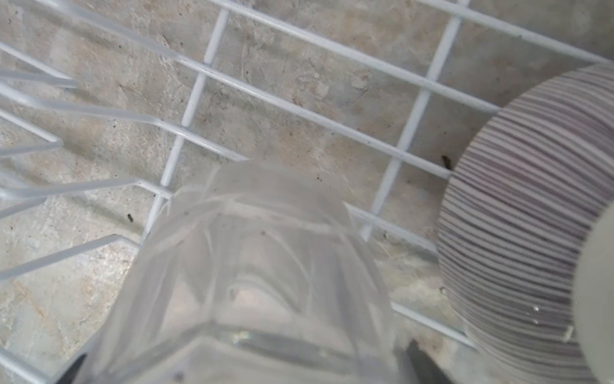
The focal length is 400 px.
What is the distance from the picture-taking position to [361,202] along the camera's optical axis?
0.18 m

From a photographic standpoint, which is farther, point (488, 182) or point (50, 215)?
point (50, 215)

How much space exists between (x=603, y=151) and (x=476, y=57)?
70 millimetres

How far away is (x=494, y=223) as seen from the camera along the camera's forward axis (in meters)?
0.13

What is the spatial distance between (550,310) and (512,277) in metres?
0.01

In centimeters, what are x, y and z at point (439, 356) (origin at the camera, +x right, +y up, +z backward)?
(5.5, -6.6, -19.2)

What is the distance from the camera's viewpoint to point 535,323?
0.12 metres

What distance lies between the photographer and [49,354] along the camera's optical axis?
0.20m

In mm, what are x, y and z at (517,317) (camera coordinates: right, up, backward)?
(57, -32, -125)

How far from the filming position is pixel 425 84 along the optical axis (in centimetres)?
14.7

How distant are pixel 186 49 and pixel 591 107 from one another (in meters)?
0.15

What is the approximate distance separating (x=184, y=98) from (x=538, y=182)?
13.8 centimetres

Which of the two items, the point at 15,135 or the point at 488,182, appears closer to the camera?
the point at 488,182

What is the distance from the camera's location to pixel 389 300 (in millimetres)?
187

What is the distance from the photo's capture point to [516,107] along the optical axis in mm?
139

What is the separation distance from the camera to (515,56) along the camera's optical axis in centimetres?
16.9

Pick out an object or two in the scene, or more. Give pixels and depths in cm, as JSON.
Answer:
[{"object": "purplish striped bowl", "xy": [538, 212], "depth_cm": 11.9}]
